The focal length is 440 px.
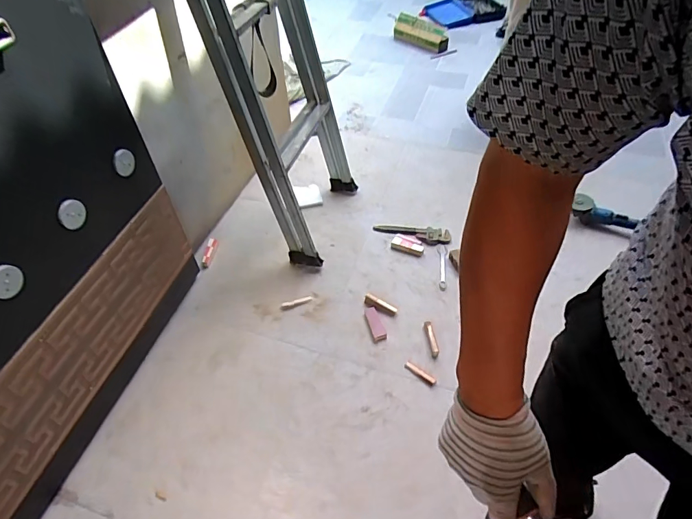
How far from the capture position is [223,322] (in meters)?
1.389

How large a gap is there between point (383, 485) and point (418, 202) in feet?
3.522

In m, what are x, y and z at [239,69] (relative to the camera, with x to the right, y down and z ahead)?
(-0.271, -0.485, 1.127)

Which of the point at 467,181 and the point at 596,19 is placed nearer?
the point at 596,19

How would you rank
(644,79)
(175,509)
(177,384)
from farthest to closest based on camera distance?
(177,384) > (175,509) > (644,79)

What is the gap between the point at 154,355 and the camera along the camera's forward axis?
1.321 meters

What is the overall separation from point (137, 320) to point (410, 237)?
3.196 ft

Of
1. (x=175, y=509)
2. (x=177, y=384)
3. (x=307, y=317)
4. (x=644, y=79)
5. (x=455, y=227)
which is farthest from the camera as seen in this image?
(x=455, y=227)

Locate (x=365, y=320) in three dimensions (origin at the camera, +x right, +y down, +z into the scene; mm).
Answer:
(65, 204, 1463)

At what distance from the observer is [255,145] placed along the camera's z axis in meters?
1.261

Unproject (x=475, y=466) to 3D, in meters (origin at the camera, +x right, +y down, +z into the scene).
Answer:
(0.124, 0.198, 0.421)

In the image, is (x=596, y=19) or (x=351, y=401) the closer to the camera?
(x=596, y=19)

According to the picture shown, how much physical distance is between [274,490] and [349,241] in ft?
2.878

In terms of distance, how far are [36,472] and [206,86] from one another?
1194 millimetres

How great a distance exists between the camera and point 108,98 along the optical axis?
40.08 inches

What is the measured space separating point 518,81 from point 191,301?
130.1 centimetres

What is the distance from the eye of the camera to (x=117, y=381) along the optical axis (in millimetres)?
1258

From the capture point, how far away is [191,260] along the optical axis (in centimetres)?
148.2

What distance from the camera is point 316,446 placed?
1.193 meters

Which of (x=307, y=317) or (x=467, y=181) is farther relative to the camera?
(x=467, y=181)

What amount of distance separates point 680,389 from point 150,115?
1.318 metres

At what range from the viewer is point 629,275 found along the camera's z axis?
19.03 inches

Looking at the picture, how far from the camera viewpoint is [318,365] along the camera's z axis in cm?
135.0
